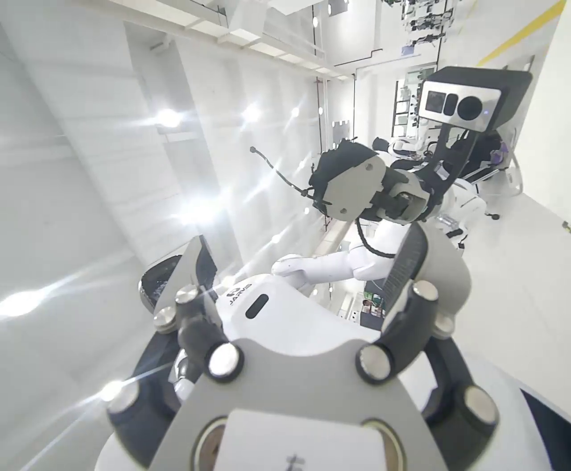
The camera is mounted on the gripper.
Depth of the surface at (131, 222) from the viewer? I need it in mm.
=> Depth: 4011 mm.
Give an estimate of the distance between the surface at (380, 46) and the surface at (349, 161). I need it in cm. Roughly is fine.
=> 870 cm or so.
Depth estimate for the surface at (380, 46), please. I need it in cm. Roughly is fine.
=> I'd say 639 cm.
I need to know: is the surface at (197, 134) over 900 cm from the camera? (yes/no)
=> no
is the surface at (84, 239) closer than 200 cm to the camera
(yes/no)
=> no
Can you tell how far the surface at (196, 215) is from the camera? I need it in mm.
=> It's 4854 mm away.
